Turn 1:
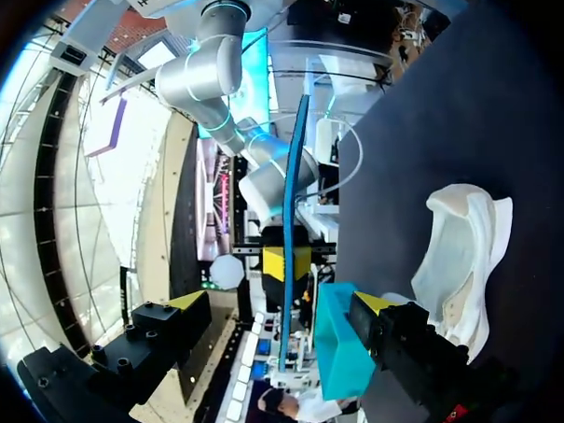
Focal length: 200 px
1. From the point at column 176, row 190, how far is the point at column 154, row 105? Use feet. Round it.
8 feet.
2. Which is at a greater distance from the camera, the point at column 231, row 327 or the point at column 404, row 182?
The point at column 231, row 327.
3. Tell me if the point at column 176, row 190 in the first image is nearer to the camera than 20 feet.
Yes.
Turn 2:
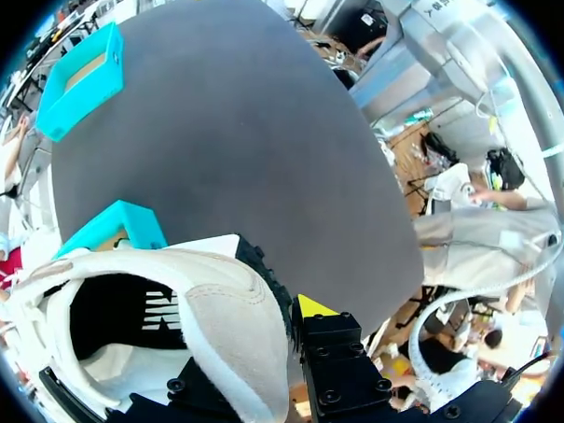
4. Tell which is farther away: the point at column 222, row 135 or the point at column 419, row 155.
The point at column 419, row 155.
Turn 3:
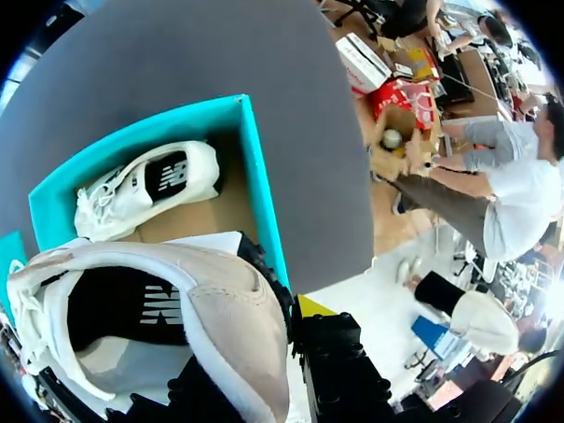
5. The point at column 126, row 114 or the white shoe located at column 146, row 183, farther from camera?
The point at column 126, row 114.
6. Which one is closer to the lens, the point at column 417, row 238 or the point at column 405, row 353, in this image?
The point at column 417, row 238.
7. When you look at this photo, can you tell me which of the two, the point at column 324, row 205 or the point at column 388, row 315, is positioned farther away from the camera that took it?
The point at column 388, row 315.
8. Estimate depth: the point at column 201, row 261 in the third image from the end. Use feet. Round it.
20 feet.
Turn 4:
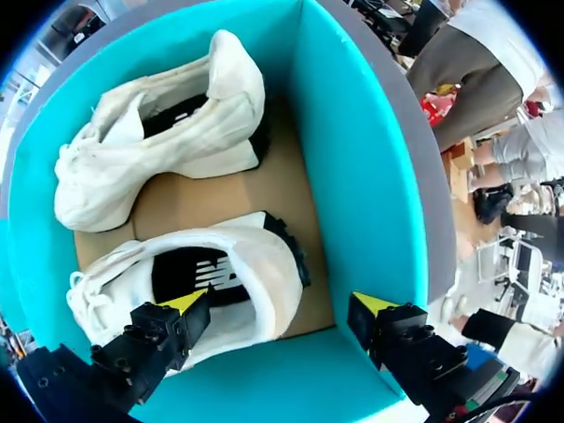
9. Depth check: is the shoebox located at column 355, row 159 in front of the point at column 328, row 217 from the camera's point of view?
Yes.
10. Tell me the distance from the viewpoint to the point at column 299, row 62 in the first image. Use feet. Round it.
8 feet.
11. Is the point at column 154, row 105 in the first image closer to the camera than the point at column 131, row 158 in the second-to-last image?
No.
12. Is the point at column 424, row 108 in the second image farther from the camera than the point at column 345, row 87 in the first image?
No.
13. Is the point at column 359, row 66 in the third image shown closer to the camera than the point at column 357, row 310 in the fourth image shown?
No.
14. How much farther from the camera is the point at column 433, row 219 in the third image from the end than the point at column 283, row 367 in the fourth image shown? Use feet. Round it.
2 feet.
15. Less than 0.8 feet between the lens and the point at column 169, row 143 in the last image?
Yes.
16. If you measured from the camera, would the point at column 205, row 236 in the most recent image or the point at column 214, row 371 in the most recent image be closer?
The point at column 205, row 236 in the most recent image.
